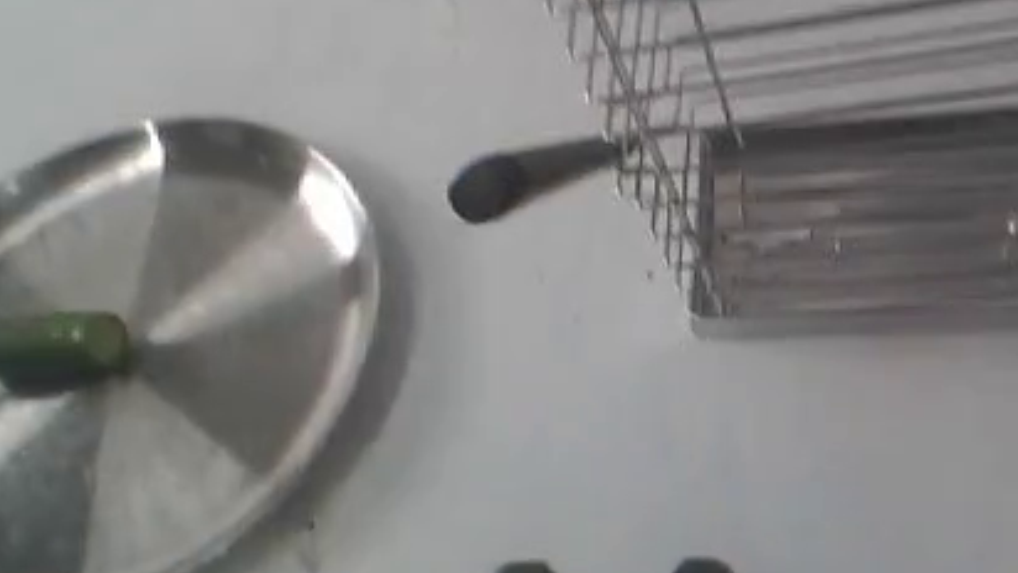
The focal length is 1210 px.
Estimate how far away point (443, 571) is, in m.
0.456
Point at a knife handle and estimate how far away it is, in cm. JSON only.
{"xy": [527, 179], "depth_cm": 55.4}
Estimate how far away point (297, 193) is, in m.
0.576
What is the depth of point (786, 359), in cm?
47.3
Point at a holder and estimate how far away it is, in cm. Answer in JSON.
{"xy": [861, 85], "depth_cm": 54.2}
